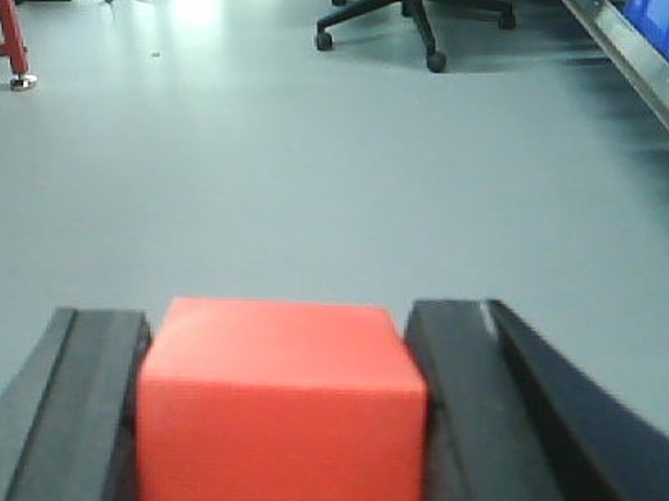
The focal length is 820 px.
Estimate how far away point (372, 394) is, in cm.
8.8
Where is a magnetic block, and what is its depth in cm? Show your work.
Position in the image: (281, 411)
Endpoints: (137, 430), (422, 430)
Size in the image = 422 - 137 = 285 px
True size: about 3.1 cm
Distance = focal length * true size / size in the image = 820 * 3.1 / 285 = 8.9 cm
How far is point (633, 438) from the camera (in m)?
0.08
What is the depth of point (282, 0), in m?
2.90
